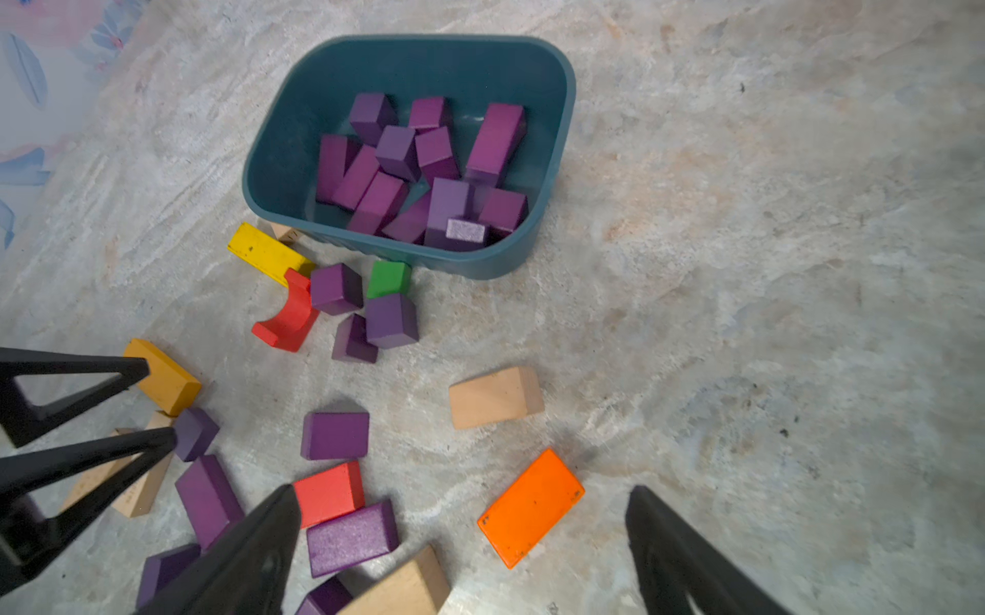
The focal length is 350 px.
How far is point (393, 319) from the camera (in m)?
0.260
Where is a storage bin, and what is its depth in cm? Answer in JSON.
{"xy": [404, 50], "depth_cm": 27.5}
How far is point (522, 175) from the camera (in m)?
0.289
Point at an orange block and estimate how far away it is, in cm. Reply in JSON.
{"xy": [531, 507], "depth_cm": 20.9}
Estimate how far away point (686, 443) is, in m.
0.222
